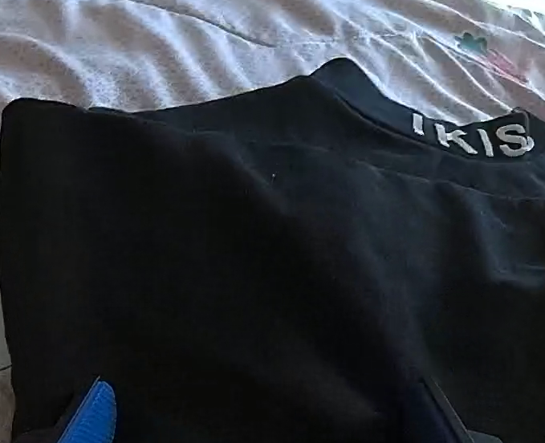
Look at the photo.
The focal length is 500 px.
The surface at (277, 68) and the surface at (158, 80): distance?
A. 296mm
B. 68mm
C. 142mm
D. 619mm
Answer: B
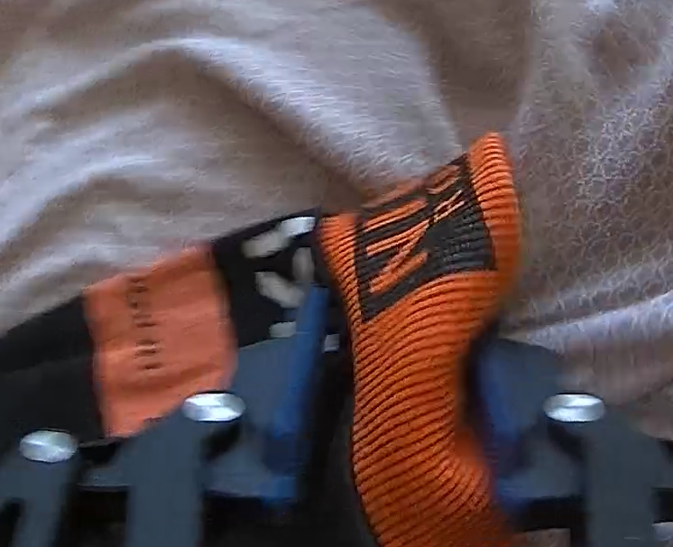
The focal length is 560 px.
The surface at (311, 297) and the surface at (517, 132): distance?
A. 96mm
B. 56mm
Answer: B
